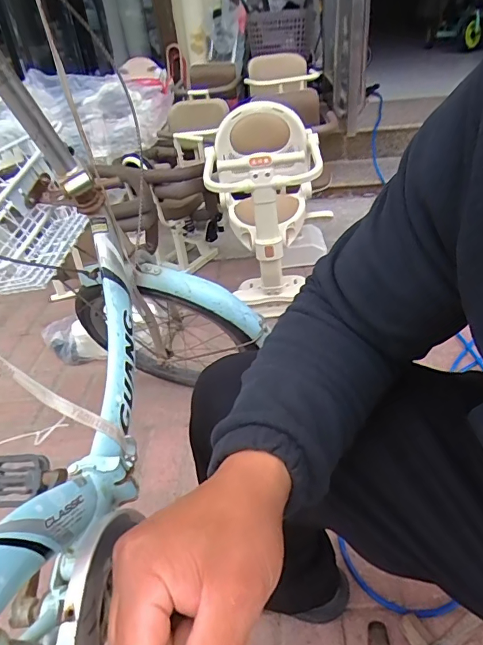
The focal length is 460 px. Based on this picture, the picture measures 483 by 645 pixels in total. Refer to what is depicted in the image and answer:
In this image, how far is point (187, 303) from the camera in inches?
32.38

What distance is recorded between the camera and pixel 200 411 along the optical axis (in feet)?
1.522

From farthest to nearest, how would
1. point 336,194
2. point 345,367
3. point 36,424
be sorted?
point 336,194, point 36,424, point 345,367

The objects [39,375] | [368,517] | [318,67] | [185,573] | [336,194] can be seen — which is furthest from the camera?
[318,67]

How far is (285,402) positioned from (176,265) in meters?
1.341

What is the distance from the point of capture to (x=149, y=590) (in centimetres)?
21.7

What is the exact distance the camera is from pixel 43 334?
1332 millimetres

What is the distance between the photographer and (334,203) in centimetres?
182.2

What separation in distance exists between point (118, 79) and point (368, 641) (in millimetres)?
1678

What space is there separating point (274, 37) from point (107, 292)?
2.034 metres

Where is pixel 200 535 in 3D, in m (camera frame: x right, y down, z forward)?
(-0.021, 0.108, 0.232)

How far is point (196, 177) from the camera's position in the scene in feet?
4.243

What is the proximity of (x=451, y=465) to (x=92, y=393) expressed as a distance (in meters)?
0.975

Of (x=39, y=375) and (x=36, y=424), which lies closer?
(x=36, y=424)

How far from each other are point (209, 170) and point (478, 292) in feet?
3.531

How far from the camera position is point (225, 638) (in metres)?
0.214

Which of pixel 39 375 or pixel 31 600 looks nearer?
pixel 31 600

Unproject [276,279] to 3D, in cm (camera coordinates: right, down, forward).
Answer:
(9.6, -12.0, 126.1)

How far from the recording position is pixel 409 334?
1.210 feet

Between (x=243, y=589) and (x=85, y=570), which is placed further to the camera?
(x=85, y=570)

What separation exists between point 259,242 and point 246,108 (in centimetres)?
34.5

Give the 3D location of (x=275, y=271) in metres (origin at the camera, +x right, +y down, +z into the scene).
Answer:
(0.091, -0.138, 1.239)

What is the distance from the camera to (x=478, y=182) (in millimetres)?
252
